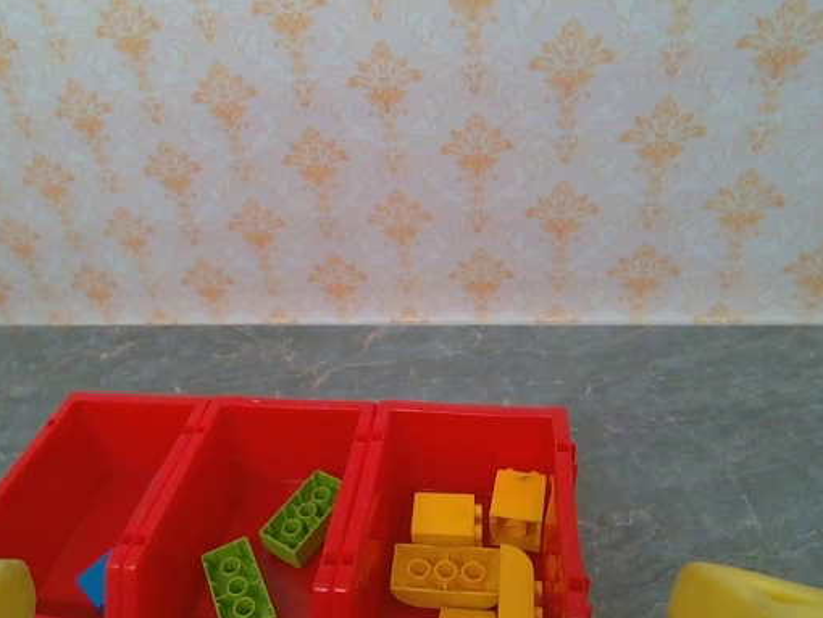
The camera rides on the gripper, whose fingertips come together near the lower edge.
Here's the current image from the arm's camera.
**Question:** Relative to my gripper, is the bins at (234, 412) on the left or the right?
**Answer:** left

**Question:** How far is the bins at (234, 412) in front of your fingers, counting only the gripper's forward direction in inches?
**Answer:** 12.3

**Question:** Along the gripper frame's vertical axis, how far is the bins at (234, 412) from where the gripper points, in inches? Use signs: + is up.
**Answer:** -6.2

